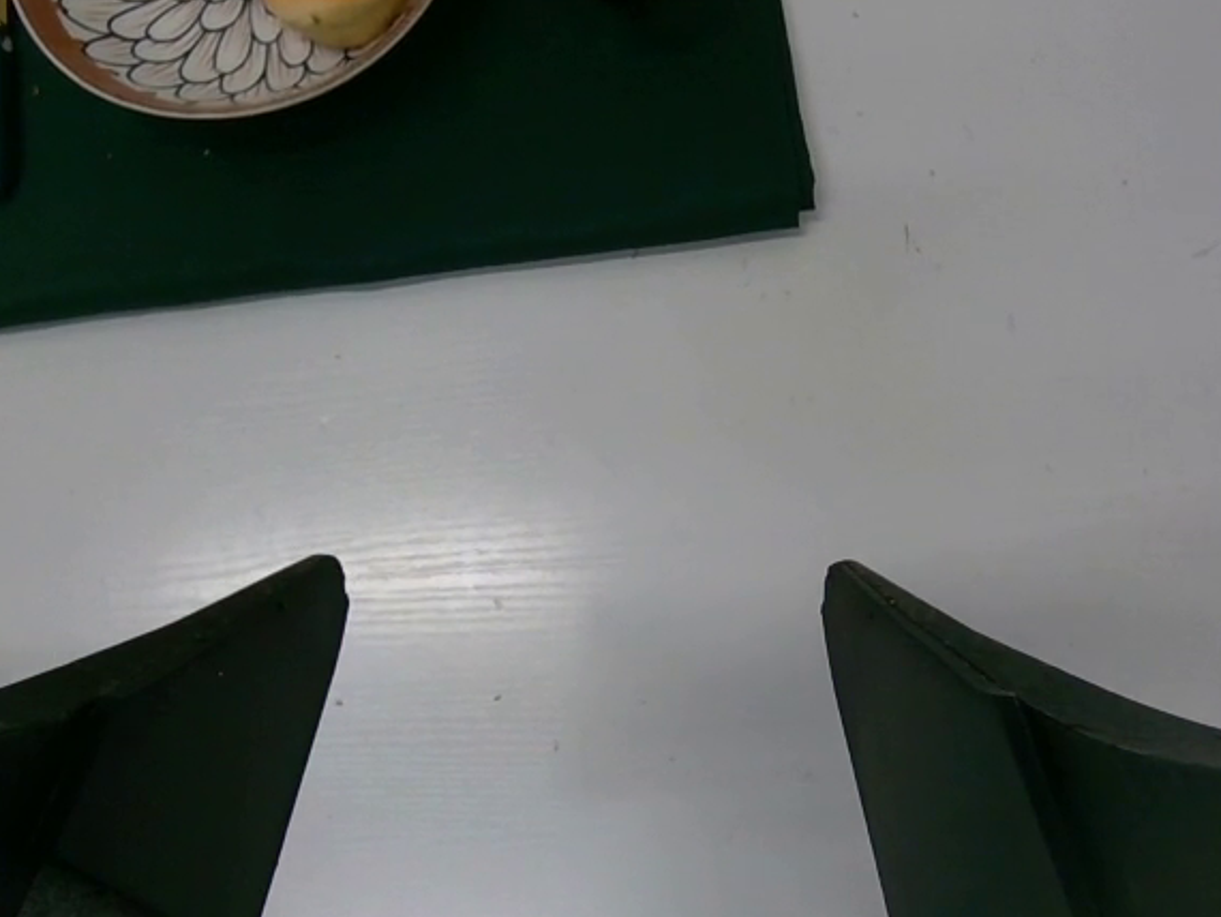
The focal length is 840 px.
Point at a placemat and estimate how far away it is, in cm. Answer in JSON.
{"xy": [547, 118], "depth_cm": 36.4}
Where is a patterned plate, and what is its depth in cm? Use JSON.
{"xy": [172, 39], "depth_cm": 37.5}
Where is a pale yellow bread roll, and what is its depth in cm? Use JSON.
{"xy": [339, 5], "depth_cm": 33.5}
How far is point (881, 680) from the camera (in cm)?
11.3
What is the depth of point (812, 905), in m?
0.322
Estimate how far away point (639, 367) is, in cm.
35.5
